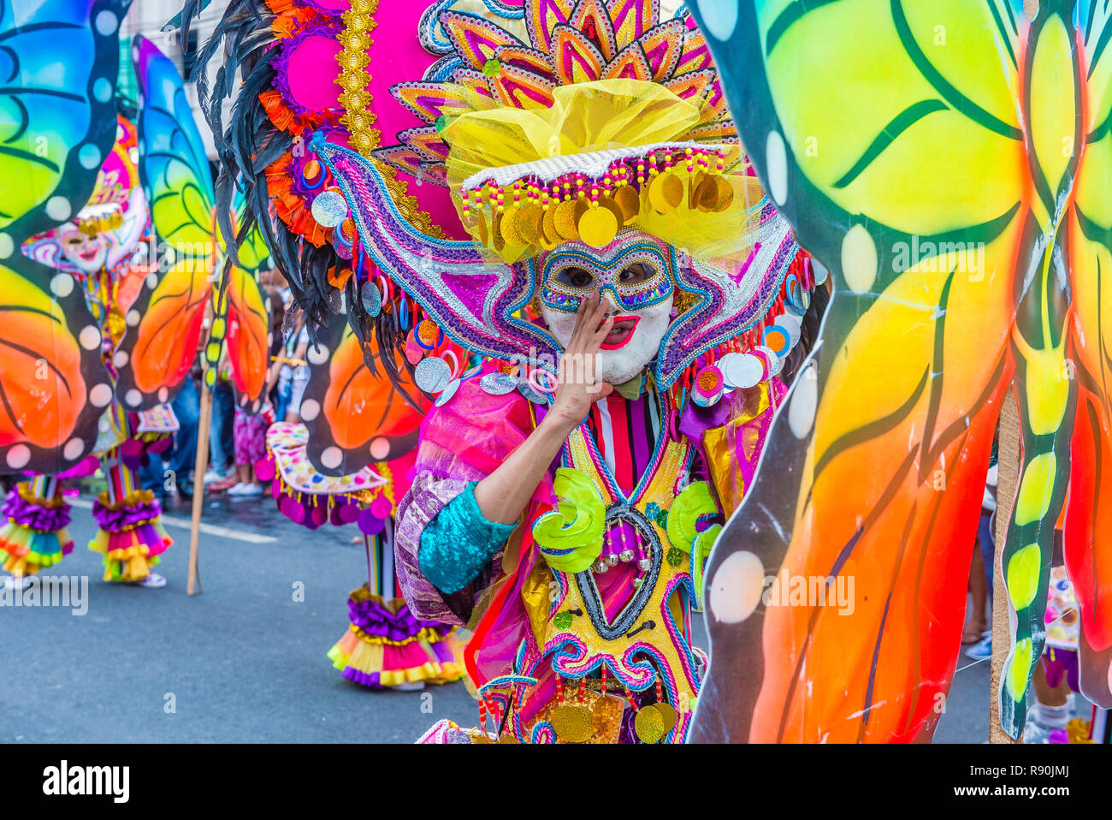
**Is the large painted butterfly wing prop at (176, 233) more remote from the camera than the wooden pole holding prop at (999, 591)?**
yes

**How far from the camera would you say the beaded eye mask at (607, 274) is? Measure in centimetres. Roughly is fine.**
228

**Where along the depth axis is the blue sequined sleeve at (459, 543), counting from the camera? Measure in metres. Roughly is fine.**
2.26

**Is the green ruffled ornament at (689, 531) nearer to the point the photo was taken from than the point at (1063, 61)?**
no

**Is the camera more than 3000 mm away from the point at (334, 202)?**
no

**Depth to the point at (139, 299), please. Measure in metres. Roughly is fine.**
4.98

